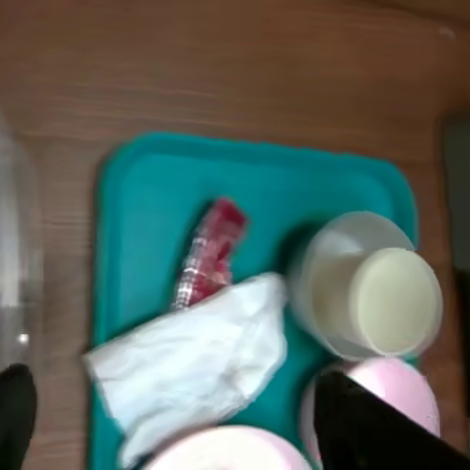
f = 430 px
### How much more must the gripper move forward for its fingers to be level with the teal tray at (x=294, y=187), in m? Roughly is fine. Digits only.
0.29

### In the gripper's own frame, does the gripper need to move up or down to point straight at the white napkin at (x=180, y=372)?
down

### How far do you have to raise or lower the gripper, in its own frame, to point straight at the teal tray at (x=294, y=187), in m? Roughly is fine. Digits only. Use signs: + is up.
-0.05

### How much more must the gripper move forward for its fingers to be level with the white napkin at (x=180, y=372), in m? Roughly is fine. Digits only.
0.17

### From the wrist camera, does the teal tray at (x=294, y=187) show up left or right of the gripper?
right

